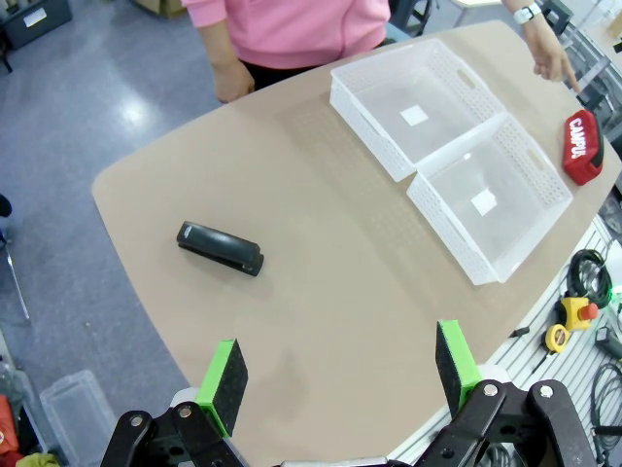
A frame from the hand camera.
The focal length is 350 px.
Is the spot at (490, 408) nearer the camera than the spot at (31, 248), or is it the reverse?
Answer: the spot at (490, 408)
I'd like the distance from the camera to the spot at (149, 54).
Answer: about 1.696m
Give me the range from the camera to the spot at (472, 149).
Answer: about 0.624m
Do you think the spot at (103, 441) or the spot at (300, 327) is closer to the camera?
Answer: the spot at (300, 327)
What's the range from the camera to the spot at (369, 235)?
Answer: about 0.531m
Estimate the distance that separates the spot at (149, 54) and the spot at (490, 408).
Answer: about 2.200m
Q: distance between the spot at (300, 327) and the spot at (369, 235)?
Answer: about 0.173m
